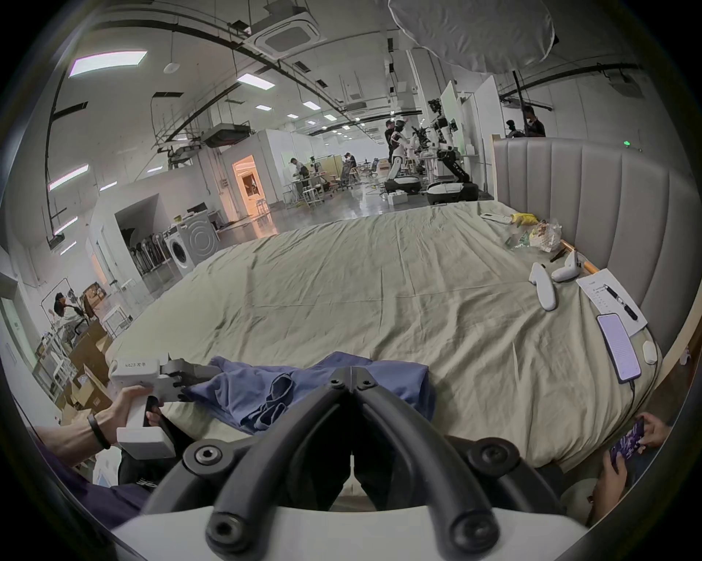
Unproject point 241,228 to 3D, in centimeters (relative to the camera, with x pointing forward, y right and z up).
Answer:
(544.8, -322.1, 155.0)

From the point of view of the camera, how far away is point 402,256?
60.9 centimetres

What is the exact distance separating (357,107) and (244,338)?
8.55 m

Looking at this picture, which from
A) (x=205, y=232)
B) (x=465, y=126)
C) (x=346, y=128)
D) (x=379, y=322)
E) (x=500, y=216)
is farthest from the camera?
(x=346, y=128)

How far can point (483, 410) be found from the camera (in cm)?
20.3

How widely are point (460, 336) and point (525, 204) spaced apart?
2.533 ft

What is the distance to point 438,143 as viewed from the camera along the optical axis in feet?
6.79

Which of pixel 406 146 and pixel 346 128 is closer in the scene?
pixel 406 146

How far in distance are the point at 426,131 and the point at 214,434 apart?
10.133ft

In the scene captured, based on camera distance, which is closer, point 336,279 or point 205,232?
point 336,279

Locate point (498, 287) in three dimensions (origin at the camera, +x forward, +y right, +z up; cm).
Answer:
(38.9, 32.9, -1.6)

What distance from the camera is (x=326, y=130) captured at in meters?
6.16

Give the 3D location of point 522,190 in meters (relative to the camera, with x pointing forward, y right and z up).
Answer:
(0.641, 0.741, 0.391)

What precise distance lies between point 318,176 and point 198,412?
6.65m

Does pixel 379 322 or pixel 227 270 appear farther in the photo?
pixel 227 270

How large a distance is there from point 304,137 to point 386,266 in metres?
8.19

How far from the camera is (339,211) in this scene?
13.038 ft

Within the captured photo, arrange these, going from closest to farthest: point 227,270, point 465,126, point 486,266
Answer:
point 486,266 → point 227,270 → point 465,126

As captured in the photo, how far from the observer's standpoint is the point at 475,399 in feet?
0.72

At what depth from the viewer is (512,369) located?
0.23 m

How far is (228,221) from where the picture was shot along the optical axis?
678.6cm

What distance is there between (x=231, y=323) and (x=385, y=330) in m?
0.41

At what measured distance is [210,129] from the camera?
4514 millimetres
